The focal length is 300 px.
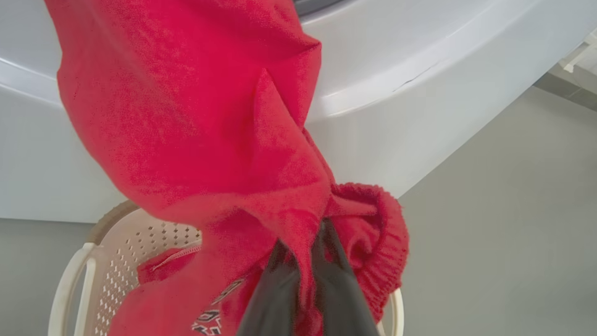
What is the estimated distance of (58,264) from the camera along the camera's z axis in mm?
370

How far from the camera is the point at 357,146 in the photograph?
0.960 feet

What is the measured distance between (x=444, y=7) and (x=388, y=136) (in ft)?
0.365

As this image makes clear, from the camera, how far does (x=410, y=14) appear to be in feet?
0.703

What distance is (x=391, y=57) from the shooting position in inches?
9.40

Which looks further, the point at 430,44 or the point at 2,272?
the point at 2,272

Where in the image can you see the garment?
(190, 94)

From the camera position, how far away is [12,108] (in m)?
0.221

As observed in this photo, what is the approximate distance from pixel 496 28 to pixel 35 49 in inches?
12.26

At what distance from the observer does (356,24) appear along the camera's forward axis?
21.8 centimetres

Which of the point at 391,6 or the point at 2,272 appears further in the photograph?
the point at 2,272

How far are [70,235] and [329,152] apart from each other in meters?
0.359

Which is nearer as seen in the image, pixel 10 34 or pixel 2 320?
pixel 10 34

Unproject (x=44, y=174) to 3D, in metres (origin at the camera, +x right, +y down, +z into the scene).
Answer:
(-0.230, 0.006, 0.273)

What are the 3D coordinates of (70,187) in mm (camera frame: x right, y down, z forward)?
(-220, 19, 291)

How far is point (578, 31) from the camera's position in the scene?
0.215 metres

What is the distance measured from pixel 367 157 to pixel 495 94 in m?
0.124

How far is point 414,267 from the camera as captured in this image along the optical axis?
54.9cm
